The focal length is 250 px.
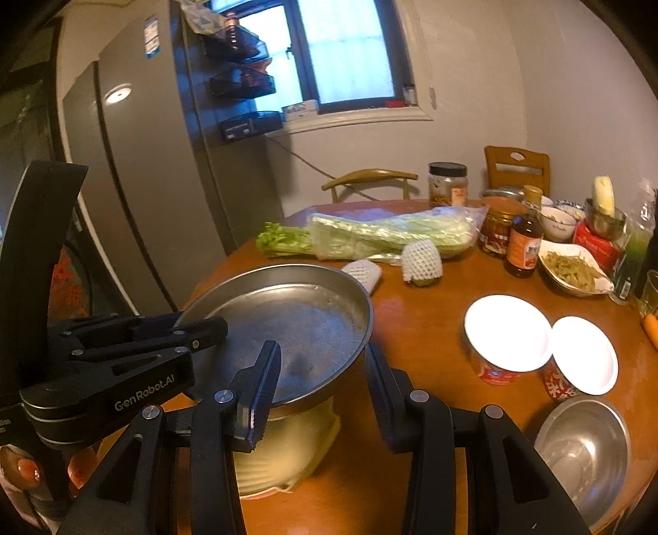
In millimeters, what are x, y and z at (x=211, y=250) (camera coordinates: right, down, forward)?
(-434, -118, 907)

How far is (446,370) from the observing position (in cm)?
24.6

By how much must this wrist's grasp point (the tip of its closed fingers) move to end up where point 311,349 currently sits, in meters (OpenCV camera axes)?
(-0.009, 0.006, 0.026)

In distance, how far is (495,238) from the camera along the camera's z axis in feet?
1.247

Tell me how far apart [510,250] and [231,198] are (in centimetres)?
95.3

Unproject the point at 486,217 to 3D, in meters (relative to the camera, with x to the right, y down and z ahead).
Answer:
(0.292, -0.116, 0.381)

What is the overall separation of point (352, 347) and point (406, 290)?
248 mm

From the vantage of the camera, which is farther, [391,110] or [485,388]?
[391,110]

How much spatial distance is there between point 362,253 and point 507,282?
0.257 metres

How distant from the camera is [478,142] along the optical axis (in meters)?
1.057

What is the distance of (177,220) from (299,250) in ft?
2.205

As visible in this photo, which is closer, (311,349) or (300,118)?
(311,349)

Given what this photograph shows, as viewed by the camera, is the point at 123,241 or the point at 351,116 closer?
the point at 123,241

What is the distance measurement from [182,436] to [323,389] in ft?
0.225

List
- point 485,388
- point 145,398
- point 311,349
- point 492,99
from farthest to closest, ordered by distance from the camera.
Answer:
1. point 492,99
2. point 485,388
3. point 311,349
4. point 145,398

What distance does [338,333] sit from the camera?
160 millimetres

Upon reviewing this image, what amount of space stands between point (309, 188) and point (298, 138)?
297mm

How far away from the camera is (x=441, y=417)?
6.3 cm

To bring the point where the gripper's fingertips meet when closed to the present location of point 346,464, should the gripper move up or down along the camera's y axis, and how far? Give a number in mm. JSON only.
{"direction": "down", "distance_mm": 127}

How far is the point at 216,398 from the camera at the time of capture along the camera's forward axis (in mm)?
72

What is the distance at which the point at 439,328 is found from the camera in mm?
297

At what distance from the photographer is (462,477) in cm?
14.0

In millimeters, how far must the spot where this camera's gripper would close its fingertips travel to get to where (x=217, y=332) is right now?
81

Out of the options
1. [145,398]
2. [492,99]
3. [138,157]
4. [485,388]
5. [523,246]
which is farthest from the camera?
[492,99]

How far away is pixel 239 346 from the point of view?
166mm

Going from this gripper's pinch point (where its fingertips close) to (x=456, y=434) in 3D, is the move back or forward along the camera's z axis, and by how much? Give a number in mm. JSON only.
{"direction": "back", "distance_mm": 69}

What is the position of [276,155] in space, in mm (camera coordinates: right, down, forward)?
(-271, -706, 1280)
